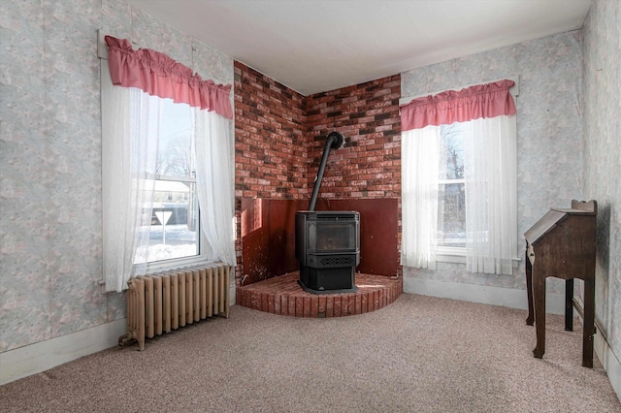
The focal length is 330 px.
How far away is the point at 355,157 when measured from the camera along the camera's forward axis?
4578 mm

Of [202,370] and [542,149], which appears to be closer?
[202,370]

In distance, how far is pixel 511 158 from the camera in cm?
348

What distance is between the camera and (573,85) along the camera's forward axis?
3.26 m

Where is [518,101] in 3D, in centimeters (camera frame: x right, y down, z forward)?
(218, -111, 351)

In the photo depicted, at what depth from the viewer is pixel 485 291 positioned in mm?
3699

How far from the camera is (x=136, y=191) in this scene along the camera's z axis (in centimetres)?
271

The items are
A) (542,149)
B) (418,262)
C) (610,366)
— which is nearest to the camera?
(610,366)

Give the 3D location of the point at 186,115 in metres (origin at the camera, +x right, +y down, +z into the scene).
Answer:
(-1.22, -0.89, 3.29)

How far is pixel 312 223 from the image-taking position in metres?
3.54

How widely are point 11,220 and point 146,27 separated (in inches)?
74.8

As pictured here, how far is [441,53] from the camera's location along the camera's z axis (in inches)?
148

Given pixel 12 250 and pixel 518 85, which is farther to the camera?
pixel 518 85

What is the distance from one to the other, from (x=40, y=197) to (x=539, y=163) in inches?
171

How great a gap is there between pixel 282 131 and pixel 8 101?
9.64 feet

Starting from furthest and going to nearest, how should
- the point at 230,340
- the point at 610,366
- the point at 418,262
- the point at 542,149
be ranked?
the point at 418,262 > the point at 542,149 > the point at 230,340 > the point at 610,366

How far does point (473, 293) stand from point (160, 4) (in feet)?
13.8

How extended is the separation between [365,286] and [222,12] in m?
3.07

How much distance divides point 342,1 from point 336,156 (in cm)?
221

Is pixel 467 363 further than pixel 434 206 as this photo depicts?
No

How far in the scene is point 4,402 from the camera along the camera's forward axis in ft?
6.17

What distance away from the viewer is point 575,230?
229 centimetres

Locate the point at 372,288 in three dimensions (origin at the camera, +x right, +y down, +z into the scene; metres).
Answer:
(0.68, 0.91, 3.69)
